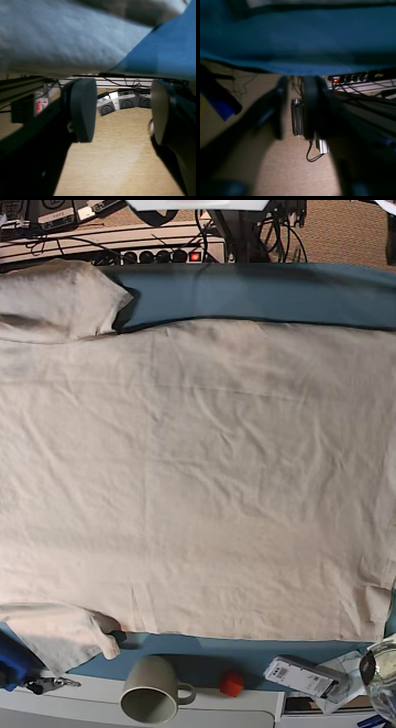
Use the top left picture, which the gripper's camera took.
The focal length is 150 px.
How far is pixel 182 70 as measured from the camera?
0.487ft

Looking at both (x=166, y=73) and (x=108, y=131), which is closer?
(x=166, y=73)

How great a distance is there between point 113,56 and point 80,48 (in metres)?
0.03

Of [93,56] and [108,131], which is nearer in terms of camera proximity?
[93,56]

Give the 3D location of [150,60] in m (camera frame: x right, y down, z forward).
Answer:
(0.054, -0.038, 0.144)

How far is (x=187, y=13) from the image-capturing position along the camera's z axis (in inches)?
5.38

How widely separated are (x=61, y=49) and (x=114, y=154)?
3.015ft

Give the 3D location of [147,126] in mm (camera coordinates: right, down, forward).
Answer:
(316, 179, 919)

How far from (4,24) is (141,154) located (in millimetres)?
998

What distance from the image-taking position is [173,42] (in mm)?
141

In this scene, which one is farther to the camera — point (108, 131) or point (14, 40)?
point (108, 131)

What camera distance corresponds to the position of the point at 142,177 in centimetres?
98.8

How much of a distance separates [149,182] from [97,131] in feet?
1.75

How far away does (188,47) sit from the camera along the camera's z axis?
0.14m

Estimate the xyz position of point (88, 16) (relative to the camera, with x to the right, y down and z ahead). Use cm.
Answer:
(-0.8, -7.2, 13.5)

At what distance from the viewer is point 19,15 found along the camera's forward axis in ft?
0.44

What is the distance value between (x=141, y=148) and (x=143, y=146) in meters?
0.02

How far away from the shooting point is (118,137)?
931mm

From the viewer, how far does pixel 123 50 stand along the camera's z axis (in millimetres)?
141

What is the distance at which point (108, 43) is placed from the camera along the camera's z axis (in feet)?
0.45

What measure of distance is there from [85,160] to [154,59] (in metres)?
0.93
